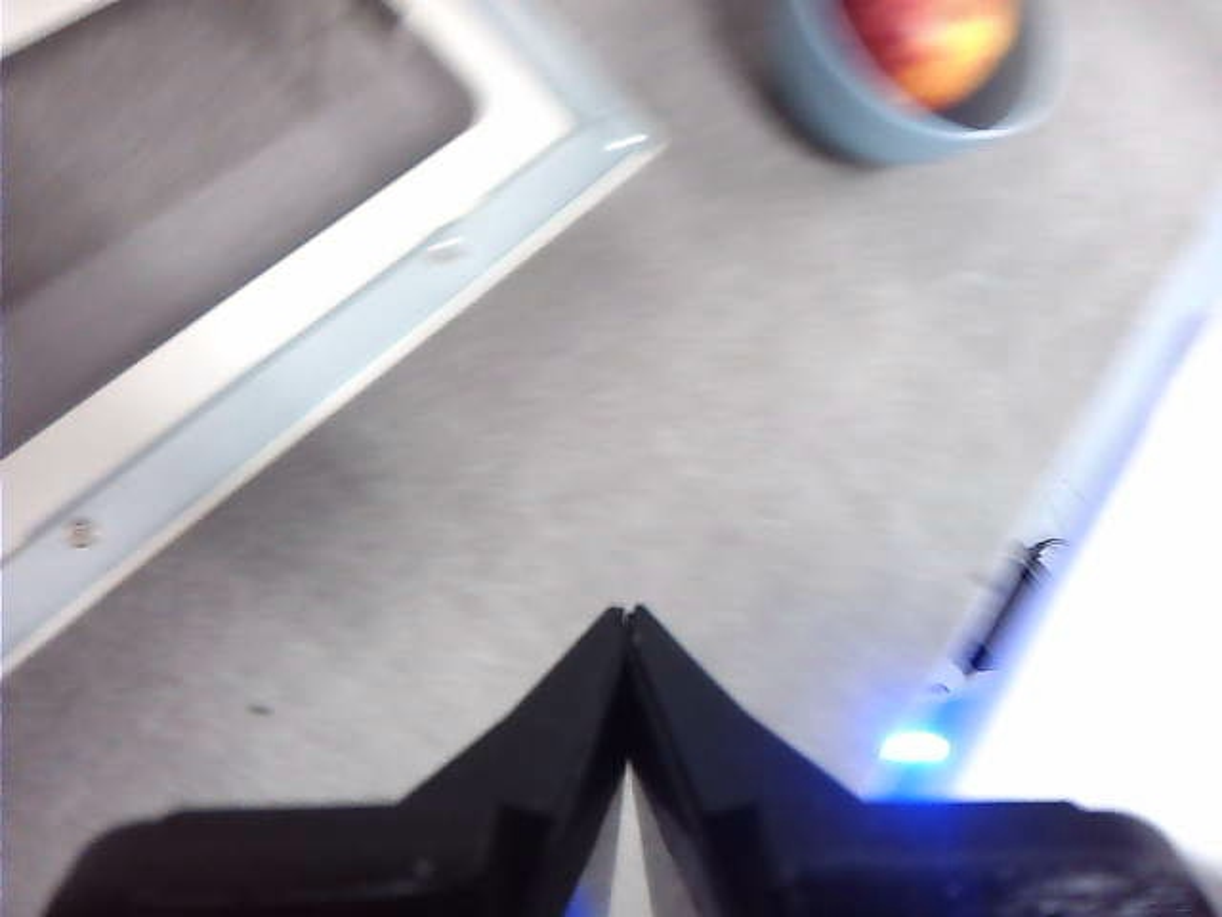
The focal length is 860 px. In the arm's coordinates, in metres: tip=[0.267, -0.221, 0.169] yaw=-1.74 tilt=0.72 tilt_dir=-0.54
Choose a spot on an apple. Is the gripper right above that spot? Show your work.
Apple: at (936, 48)
Going straight down, the gripper lands at: (476, 689)
Gap right in the picture ≈ 0.162 m
Gap up in the picture ≈ 0.245 m
Picture right, in the arm's axes = (cos(yaw), sin(yaw)) = (cos(-1.74), sin(-1.74)) = (-0.168, -0.986)
Picture up, in the arm's axes = (-sin(yaw), cos(yaw)) = (0.986, -0.168)
Move = gap right × picture right + gap up × picture up = 0.162 × (-0.168, -0.986) + 0.245 × (0.986, -0.168) = (0.214, -0.201) m
Goal = tip + move = (0.267, -0.221) + (0.214, -0.201) = (0.481, -0.422) m
Distance to move = √(0.214² + (-0.201)²) = 0.294 m
Lined up (within 0.02 m)? 0.294 ≥ 0.02, so no
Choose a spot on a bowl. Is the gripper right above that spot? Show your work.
Bowl: at (829, 81)
Going straight down, the gripper lands at: (476, 689)
Gap right in the picture ≈ 0.121 m
Gap up in the picture ≈ 0.231 m
Picture right, in the arm's axes = (cos(yaw), sin(yaw)) = (cos(-1.74), sin(-1.74)) = (-0.168, -0.986)
Picture up, in the arm's axes = (-sin(yaw), cos(yaw)) = (0.986, -0.168)
Move = gap right × picture right + gap up × picture up = 0.121 × (-0.168, -0.986) + 0.231 × (0.986, -0.168) = (0.207, -0.158) m
Goal = tip + move = (0.267, -0.221) + (0.207, -0.158) = (0.474, -0.379) m
Distance to move = √(0.207² + (-0.158)²) = 0.260 m
Lined up (within 0.02 m)? 0.260 ≥ 0.02, so no
